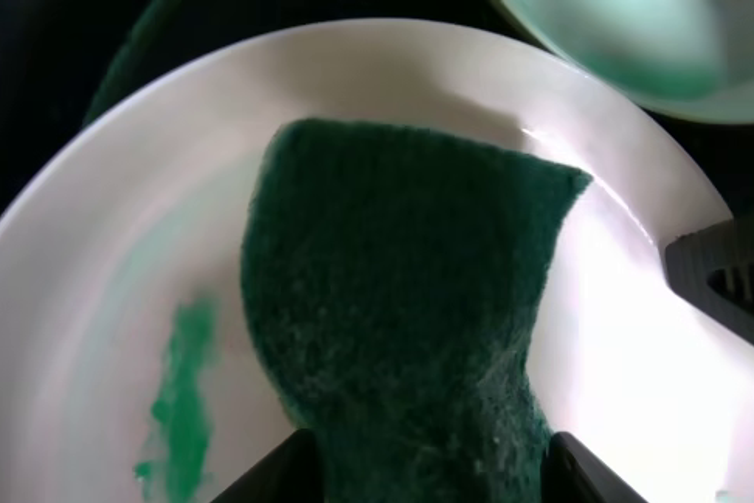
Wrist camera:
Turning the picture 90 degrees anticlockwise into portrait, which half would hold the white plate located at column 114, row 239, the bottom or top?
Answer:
Bottom
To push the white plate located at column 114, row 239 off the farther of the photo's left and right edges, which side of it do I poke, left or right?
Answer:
Left
